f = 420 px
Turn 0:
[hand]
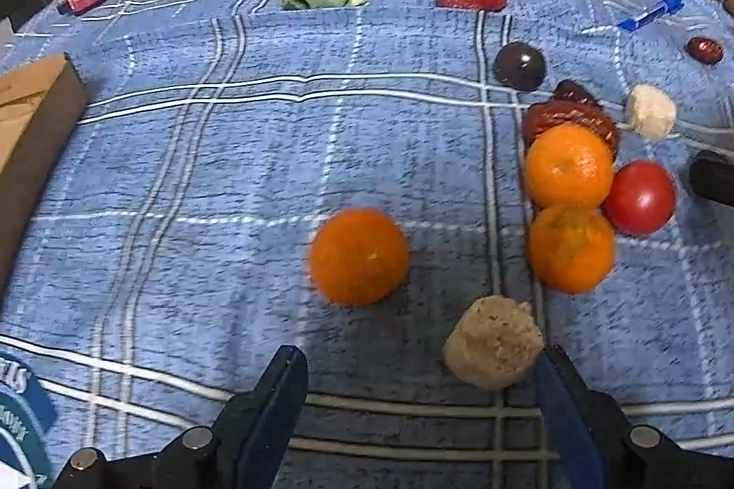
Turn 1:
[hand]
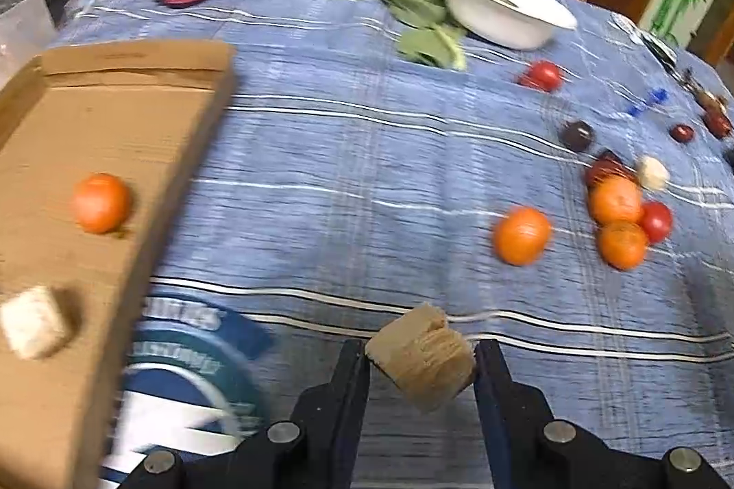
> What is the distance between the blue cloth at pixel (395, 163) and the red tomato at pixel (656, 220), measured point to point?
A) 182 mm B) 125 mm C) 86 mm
A
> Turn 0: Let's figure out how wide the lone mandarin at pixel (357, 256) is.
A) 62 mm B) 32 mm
B
